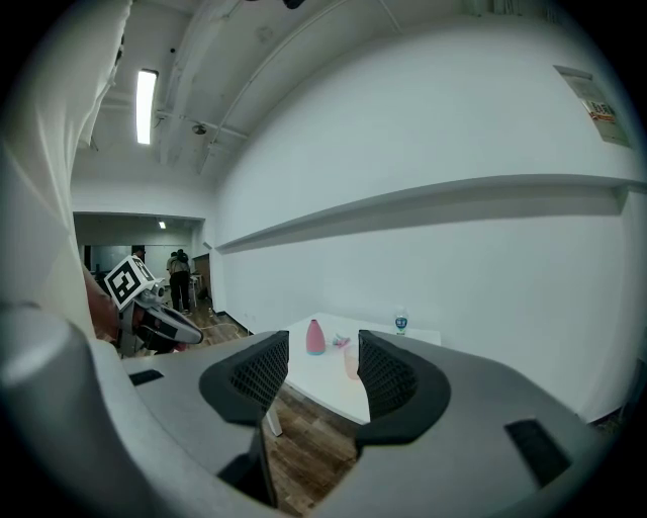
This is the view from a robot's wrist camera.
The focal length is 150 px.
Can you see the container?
Yes.

